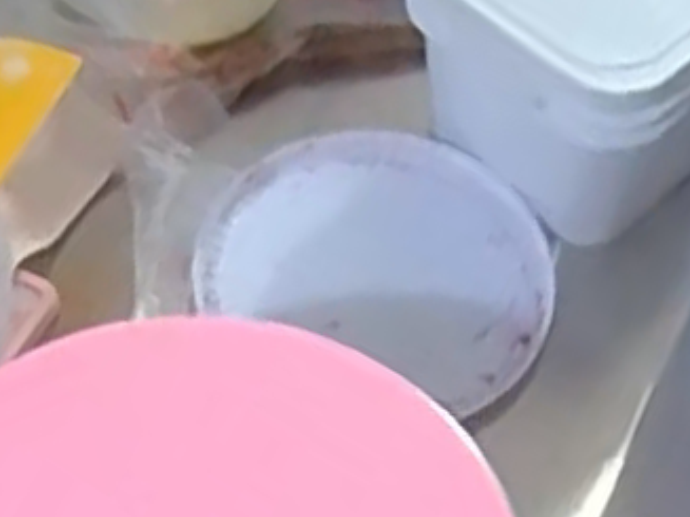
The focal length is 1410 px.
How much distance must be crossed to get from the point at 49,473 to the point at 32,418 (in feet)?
0.082

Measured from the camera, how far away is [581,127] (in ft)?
2.437

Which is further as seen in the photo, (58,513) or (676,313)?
(676,313)

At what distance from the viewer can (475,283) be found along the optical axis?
0.800m

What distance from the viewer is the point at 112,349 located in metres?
0.591

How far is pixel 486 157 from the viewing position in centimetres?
82.2

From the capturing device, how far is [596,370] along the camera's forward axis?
2.788ft

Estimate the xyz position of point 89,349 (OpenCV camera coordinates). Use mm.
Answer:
(-108, 38, 593)

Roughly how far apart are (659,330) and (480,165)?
14.2 centimetres

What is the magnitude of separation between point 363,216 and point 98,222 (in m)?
0.158

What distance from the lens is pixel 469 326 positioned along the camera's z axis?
0.783m

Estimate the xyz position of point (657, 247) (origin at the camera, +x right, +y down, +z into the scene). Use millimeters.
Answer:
(181, -6, 824)

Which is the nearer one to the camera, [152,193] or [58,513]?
[58,513]

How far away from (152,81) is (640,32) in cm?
27.7

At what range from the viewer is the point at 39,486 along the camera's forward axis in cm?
57.4

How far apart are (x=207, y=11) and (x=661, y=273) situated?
317 millimetres

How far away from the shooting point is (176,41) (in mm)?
875

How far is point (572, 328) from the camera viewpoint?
849mm

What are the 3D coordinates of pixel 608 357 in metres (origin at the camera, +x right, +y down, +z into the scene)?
(0.158, 0.059, 0.848)

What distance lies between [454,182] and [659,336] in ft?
0.491
